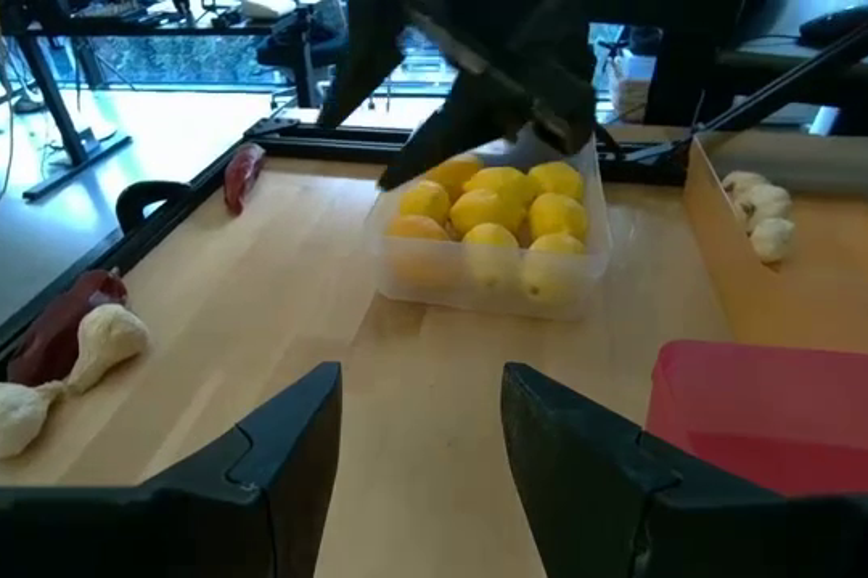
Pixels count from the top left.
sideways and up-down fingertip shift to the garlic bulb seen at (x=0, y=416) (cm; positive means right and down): [-24.2, +12.3]
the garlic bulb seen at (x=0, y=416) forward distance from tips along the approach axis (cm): 17.3
